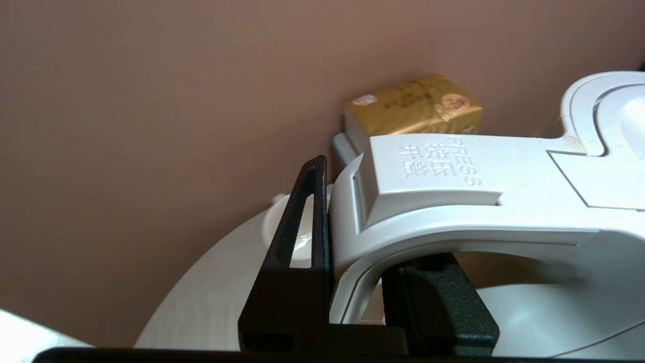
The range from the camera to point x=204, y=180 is 45.8 centimetres.
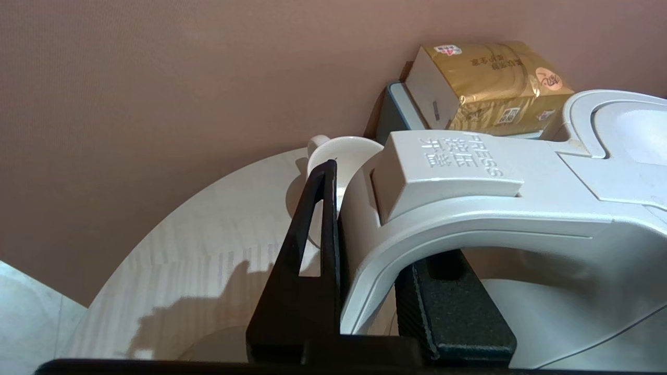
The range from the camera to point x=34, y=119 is 33.7 centimetres.
